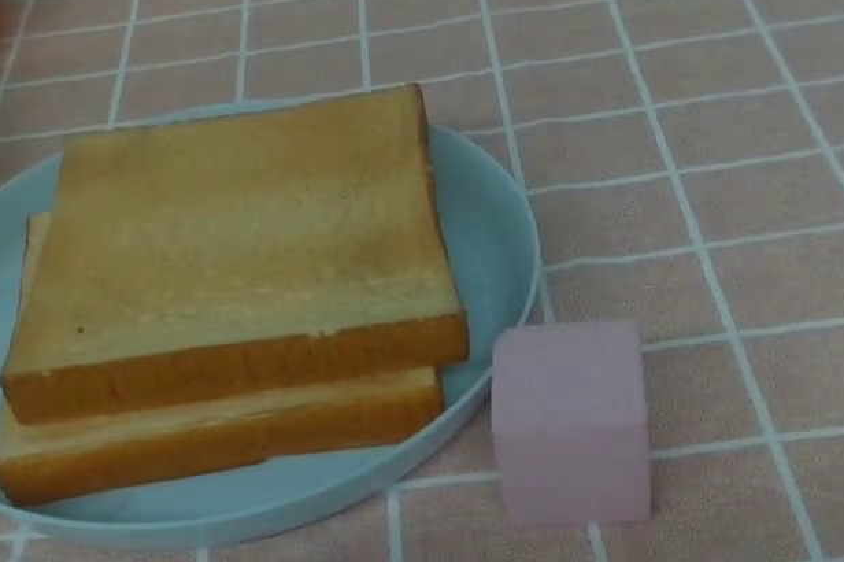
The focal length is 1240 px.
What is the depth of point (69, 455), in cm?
35.3
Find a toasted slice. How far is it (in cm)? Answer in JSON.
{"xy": [245, 266], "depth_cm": 37.3}
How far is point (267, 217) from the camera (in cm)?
39.0
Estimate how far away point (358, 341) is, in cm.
34.7
